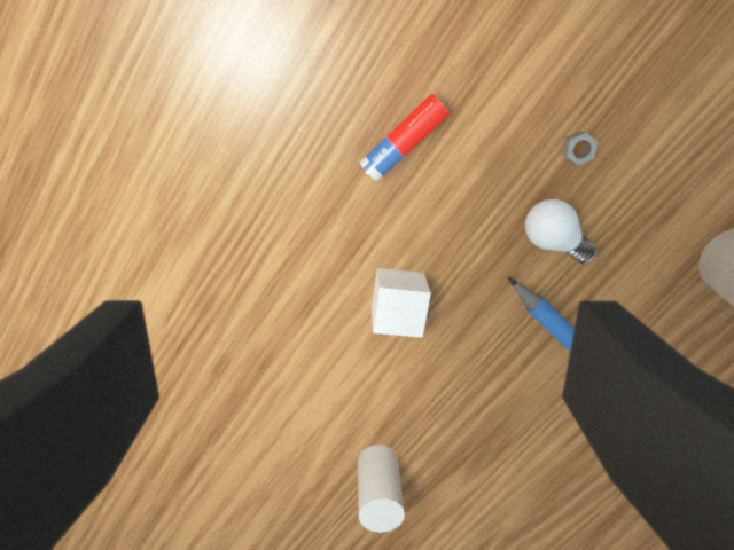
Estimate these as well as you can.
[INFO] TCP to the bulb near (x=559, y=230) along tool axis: 23.8 centimeters.
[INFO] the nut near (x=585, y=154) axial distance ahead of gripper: 26.8 centimeters.
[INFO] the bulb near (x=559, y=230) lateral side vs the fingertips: Right.
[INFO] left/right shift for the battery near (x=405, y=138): 2.8 centimeters to the right.
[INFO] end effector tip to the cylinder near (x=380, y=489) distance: 34.5 centimeters.
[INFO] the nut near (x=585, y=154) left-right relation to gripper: Right.
